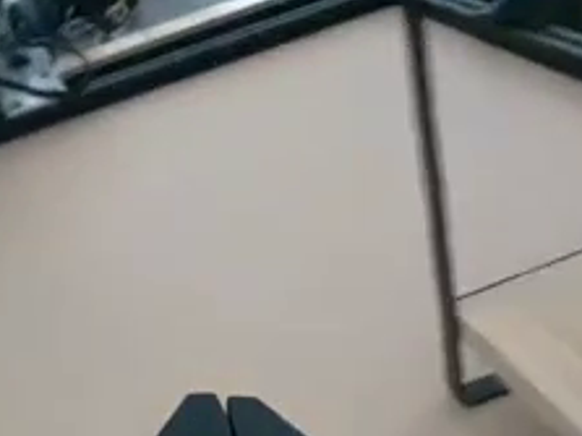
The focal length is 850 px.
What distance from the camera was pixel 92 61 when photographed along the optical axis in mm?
735

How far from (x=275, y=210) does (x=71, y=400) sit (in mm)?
176

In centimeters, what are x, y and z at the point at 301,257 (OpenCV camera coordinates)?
(0.4, 2.1, 45.2)

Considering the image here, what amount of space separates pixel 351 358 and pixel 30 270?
21.9 cm

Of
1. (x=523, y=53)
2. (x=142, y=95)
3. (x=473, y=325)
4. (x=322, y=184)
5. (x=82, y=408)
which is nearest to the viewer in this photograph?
(x=473, y=325)

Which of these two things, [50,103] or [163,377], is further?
[50,103]

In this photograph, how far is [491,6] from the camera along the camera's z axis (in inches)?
25.48

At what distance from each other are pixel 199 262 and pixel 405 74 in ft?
0.826

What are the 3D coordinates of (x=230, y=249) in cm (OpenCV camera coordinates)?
(-3.4, 1.8, 46.9)

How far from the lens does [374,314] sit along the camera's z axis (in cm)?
39.8

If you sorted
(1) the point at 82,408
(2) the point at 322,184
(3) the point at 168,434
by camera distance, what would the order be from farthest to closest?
(2) the point at 322,184 → (1) the point at 82,408 → (3) the point at 168,434

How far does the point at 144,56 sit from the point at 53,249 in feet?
0.923

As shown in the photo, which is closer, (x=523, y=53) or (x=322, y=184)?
(x=322, y=184)

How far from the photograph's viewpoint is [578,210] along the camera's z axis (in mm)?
445

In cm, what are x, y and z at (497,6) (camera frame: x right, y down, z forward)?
(13.9, -14.5, 63.2)

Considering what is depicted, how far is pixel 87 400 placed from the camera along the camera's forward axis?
375 mm

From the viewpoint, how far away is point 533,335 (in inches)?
11.86

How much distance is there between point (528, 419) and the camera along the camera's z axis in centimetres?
32.9

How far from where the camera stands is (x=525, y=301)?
31.6 cm

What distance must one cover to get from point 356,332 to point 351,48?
0.377 meters

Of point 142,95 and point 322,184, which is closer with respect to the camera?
point 322,184

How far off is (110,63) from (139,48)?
0.099ft

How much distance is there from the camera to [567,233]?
42.9 centimetres
